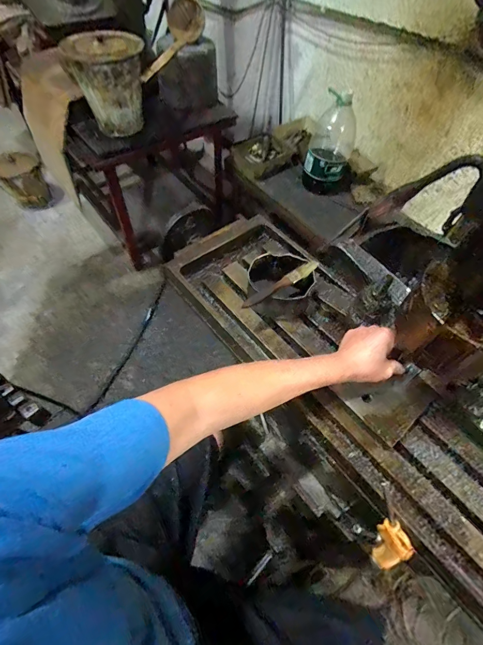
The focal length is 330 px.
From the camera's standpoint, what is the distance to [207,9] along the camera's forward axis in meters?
1.488

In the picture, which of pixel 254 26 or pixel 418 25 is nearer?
pixel 418 25

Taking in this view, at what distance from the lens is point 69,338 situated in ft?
5.055

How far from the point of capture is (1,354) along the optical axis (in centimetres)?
148.4

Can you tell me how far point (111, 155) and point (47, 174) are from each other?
0.829m

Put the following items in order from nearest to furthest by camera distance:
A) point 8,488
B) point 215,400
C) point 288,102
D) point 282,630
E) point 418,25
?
point 8,488 < point 215,400 < point 282,630 < point 418,25 < point 288,102

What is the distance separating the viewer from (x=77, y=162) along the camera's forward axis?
1746 mm

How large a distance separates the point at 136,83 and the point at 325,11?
952 mm

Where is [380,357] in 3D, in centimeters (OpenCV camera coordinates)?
(18.2, 4.6, 43.1)

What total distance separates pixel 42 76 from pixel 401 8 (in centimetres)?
138.8

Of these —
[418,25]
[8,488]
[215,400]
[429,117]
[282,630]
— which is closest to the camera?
[8,488]

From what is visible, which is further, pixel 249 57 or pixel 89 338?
pixel 249 57

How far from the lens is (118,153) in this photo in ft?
4.094

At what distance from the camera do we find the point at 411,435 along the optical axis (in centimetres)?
45.6

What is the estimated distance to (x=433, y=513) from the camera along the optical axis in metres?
0.409

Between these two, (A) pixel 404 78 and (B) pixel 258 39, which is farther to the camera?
(B) pixel 258 39

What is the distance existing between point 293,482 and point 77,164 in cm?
190.3

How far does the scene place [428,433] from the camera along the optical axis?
46.6 cm

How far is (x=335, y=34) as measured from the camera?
1445 mm

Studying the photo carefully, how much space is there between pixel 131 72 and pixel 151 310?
911mm

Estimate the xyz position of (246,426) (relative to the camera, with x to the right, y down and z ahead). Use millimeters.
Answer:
(10, 197, 626)

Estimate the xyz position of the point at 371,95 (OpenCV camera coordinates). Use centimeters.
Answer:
(58.0, -101.6, 147.4)

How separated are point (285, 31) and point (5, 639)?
87.05 inches
